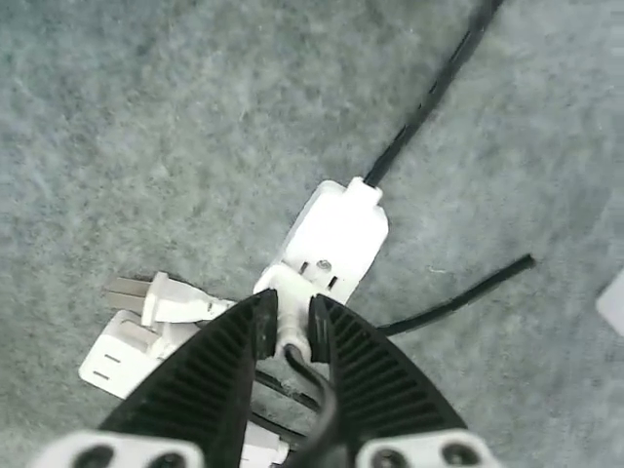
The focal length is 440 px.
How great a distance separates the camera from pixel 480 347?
19.3 centimetres

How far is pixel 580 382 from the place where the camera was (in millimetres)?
200

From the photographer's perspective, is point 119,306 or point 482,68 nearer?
point 482,68

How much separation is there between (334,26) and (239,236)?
83 millimetres

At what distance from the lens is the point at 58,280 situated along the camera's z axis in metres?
0.185

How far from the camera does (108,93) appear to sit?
0.151 m

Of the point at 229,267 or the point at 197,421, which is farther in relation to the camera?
the point at 229,267

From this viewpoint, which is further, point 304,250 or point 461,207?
point 461,207

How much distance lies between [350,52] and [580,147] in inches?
3.41

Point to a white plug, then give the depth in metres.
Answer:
[291,292], 0.139 metres

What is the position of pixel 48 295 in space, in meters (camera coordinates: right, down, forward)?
(-0.117, 0.026, 0.189)

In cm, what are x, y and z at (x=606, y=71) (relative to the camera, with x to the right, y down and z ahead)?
(9.3, -5.3, 14.3)

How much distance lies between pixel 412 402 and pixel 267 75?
0.362 ft

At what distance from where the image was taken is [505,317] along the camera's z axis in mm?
186

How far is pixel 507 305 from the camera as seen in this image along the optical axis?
0.183 meters

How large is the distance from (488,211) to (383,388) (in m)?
0.097

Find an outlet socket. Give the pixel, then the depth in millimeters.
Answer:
(331, 239), 142 millimeters

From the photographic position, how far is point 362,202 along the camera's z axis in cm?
14.1

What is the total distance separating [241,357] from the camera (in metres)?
0.103
